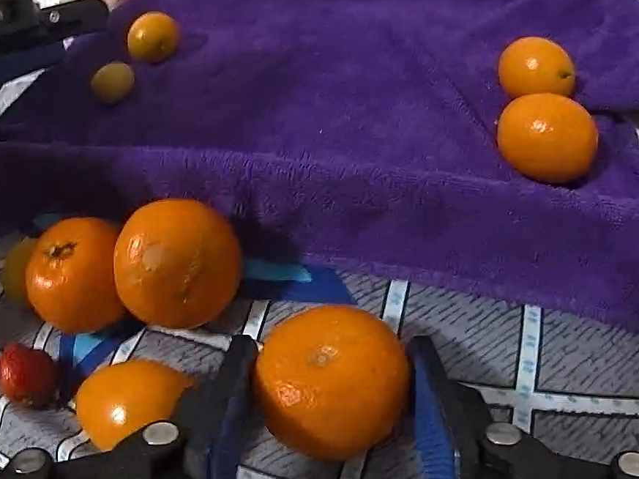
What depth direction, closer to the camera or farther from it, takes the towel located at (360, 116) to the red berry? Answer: closer
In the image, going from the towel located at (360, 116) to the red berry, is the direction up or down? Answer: down
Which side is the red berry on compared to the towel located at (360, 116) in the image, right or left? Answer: left
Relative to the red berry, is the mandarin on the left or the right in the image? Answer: right
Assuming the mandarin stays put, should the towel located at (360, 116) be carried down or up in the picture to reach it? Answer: down
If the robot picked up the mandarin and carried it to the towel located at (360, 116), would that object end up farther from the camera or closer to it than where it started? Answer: farther
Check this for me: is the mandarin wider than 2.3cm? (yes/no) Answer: yes
